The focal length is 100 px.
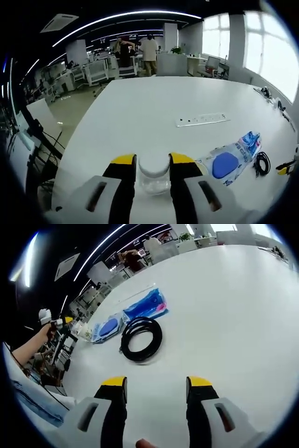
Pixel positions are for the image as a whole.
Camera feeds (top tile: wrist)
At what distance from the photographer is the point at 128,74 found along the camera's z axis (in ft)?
7.219

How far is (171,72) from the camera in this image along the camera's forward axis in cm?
141.6

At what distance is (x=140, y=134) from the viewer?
1.090 feet

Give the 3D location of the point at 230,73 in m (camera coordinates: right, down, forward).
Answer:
(1.160, -0.560, 1.053)

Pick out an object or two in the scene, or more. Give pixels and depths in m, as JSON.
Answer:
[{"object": "table", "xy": [140, 112], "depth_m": 0.435}, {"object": "blue packet", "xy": [231, 158], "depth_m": 0.206}]

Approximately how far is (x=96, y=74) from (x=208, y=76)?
290.7 cm

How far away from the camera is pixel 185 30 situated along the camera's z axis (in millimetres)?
4264

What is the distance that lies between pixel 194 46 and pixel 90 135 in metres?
5.410

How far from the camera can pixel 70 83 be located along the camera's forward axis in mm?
2619

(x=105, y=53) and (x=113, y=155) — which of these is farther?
(x=105, y=53)

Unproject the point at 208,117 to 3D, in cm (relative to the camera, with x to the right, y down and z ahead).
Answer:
(24.3, 2.8, 38.6)

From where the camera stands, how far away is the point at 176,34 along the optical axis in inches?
167.80

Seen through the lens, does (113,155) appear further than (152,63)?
No

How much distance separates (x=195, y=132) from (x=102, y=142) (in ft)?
1.083

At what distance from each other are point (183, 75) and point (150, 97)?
1.086 meters

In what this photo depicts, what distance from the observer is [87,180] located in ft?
0.605

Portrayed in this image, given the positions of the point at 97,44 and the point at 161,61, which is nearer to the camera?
the point at 161,61

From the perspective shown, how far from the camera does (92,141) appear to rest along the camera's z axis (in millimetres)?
304
